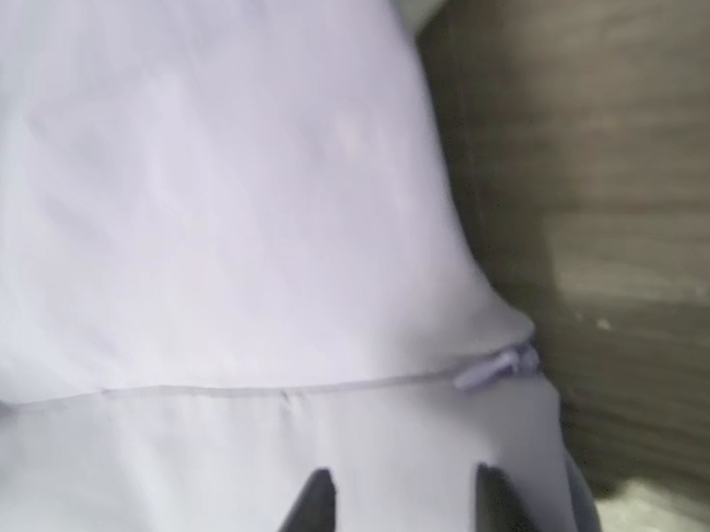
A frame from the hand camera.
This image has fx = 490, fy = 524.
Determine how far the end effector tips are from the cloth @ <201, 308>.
73mm
